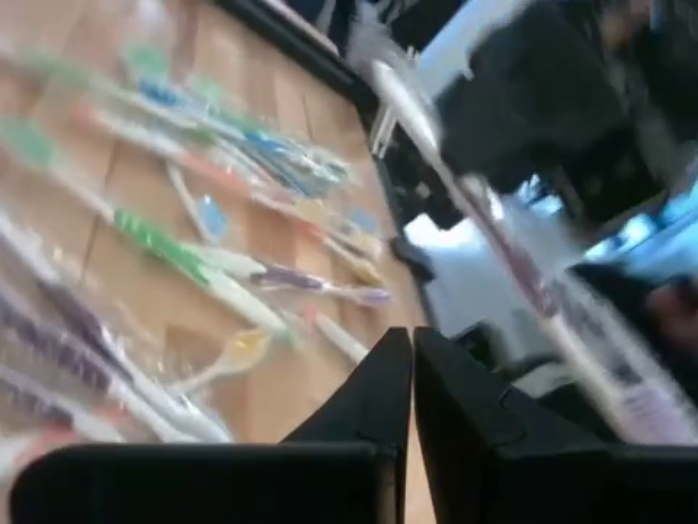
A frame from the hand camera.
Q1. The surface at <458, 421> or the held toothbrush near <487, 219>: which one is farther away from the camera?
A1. the held toothbrush near <487, 219>

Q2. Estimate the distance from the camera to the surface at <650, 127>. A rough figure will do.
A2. about 8 inches

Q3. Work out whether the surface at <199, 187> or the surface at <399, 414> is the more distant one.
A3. the surface at <199, 187>

